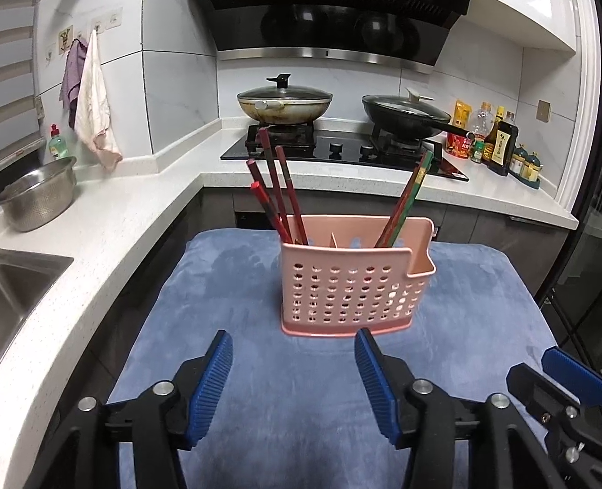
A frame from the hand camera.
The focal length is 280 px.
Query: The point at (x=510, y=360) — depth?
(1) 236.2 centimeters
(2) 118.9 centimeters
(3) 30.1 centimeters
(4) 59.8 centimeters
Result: (3) 30.1 centimeters
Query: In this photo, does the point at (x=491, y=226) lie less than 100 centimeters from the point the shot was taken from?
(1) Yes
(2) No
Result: (1) Yes
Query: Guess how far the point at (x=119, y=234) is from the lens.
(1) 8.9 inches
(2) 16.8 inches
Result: (2) 16.8 inches
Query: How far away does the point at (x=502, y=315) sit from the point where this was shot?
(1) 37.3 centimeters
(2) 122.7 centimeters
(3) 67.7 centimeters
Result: (1) 37.3 centimeters
